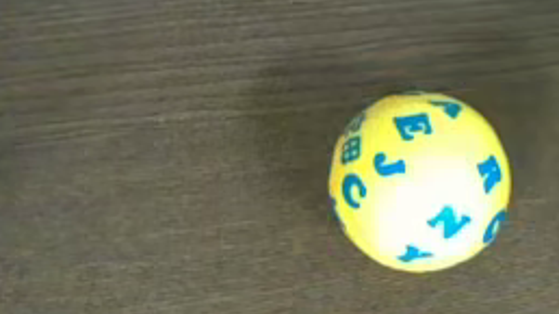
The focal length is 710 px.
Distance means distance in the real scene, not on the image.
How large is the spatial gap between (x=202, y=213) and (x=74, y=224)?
0.051 m

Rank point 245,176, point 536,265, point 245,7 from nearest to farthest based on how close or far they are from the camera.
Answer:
point 536,265
point 245,176
point 245,7

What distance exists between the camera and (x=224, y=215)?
298 mm

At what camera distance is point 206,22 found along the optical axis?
0.324 m

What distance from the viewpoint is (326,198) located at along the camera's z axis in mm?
295

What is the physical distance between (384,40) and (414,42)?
1.3 centimetres

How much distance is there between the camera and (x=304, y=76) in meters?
0.312

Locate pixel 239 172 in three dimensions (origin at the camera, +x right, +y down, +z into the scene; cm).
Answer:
(-1.5, 0.7, 30.3)

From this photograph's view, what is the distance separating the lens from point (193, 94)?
315 mm

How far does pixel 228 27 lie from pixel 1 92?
3.81 inches

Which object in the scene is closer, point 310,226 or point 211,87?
point 310,226

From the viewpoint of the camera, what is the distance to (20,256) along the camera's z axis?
30.4cm

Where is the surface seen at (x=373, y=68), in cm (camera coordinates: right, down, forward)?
(4.1, -3.8, 30.9)

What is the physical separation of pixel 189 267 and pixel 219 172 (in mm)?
41

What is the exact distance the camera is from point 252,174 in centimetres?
30.2

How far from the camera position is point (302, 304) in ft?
0.931

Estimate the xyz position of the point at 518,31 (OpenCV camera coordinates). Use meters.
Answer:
(0.106, -0.057, 0.306)

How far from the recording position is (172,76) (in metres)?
0.319

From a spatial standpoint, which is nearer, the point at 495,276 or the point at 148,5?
the point at 495,276

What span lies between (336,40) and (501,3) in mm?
76

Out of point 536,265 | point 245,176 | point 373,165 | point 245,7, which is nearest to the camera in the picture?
point 373,165

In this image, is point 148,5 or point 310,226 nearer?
point 310,226

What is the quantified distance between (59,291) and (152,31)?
0.378 feet
